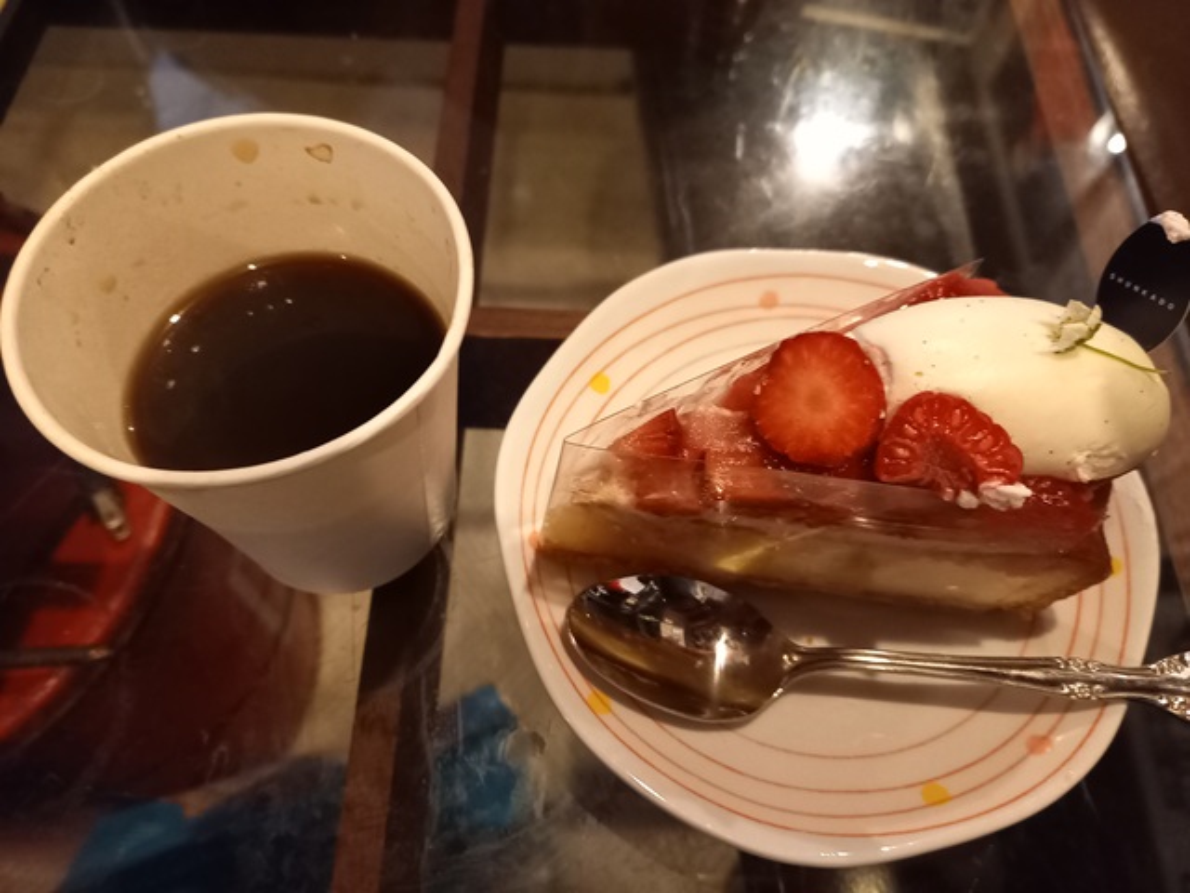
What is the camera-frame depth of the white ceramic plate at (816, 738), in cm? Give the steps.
Edge pixels: (502, 557), (1160, 557)
Physical span across the line of sight ≈ 17.0 cm
Apparent span = 1160 - 502 = 658 px
Focal length ≈ 860 px
Distance from the camera = focal length × physical span / apparent span = 860 × 17.0 / 658 = 22.2 cm
